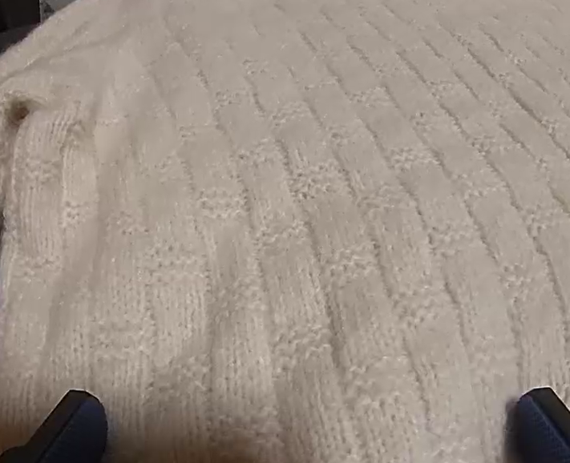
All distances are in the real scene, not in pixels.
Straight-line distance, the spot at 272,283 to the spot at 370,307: 2.7 cm.
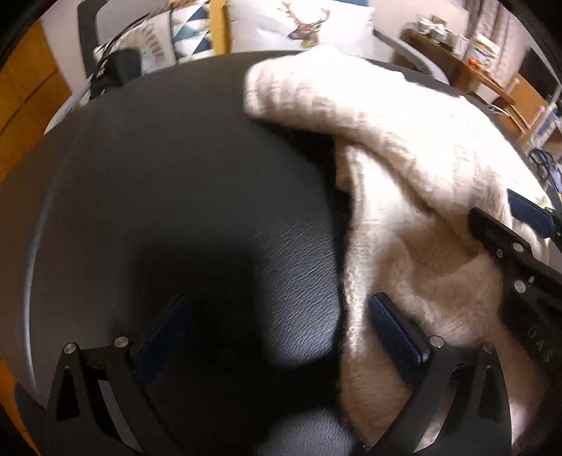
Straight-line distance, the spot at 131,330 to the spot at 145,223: 8.3 cm.
